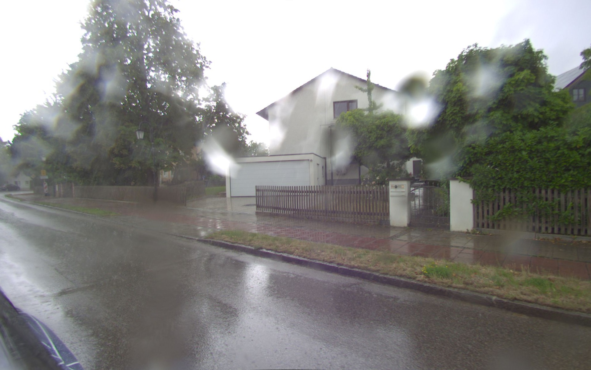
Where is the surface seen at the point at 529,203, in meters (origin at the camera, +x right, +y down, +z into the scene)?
(5.27, 0.43, 6.79)

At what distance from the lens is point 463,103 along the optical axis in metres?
7.39

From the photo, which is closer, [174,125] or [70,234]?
[70,234]

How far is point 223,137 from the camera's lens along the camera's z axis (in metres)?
25.0

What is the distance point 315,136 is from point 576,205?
19821 millimetres

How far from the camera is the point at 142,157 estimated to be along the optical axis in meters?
21.2

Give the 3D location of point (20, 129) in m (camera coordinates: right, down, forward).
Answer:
(-36.61, -7.22, 41.52)

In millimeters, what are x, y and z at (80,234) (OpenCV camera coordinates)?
(-6669, 1547, 9729)

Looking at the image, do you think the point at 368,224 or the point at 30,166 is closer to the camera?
the point at 368,224

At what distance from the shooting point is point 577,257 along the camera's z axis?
20.7 feet

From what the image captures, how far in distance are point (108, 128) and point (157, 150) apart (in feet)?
11.4

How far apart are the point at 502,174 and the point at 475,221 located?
1.21 metres

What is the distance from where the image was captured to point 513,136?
685cm

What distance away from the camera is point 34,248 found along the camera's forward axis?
24.3ft

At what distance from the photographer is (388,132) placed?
1240cm

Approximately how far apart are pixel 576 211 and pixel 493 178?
1.60 metres

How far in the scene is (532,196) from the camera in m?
6.76

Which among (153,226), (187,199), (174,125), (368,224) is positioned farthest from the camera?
(174,125)

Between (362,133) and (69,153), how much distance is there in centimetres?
2550

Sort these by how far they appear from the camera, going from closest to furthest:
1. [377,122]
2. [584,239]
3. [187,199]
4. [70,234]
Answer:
[584,239], [70,234], [377,122], [187,199]

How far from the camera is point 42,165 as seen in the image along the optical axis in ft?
120

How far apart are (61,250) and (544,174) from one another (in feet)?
35.9

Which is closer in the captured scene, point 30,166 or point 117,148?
point 117,148
